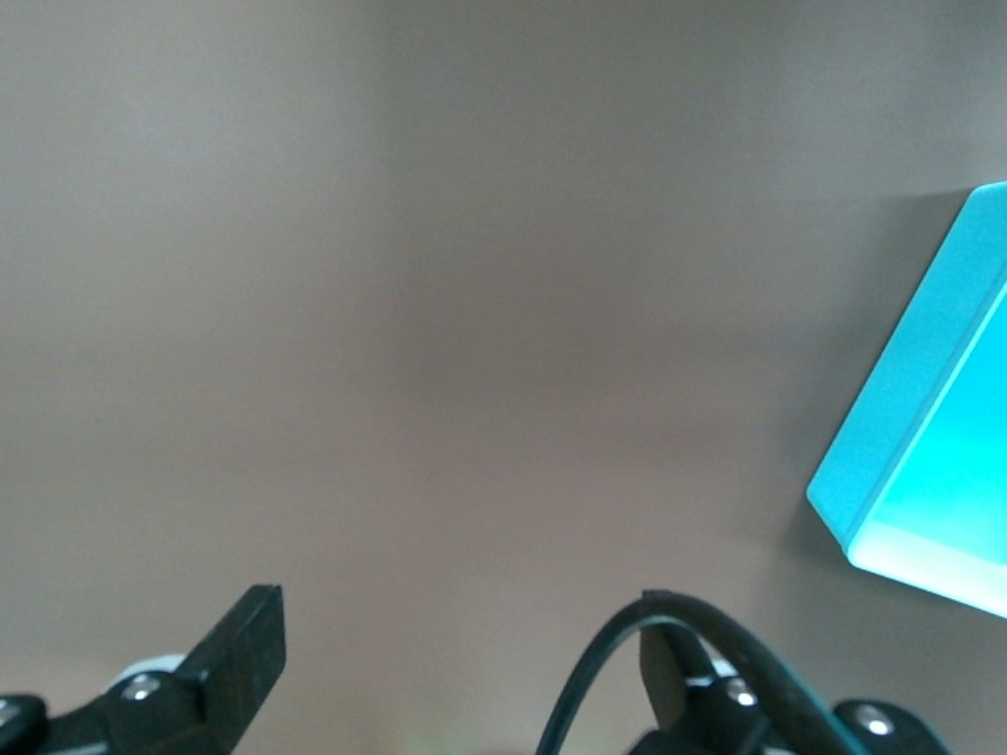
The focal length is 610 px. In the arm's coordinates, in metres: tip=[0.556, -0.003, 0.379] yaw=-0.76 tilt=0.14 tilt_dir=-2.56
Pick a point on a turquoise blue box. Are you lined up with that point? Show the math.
Turquoise blue box: at (921, 397)
Spot straight below the gripper: (503, 344)
Error right in the picture ≈ 0.315 m
Error up in the picture ≈ -0.033 m
Picture right, in the arm's axes = (cos(yaw), sin(yaw)) = (cos(-0.76), sin(-0.76)) = (0.725, -0.689)
Picture up, in the arm's axes = (-sin(yaw), cos(yaw)) = (0.689, 0.725)
Move = error right * picture right + error up * picture up = 0.315 * (0.725, -0.689) + (-0.033) * (0.689, 0.725) = (0.206, -0.241) m
Goal = tip + move = (0.556, -0.003) + (0.206, -0.241) = (0.762, -0.244) m
Length of the move = sqrt(0.206^2 + (-0.241)^2) = 0.317 m
Lined up (within 0.02 m)? 0.317 >= 0.02, so no
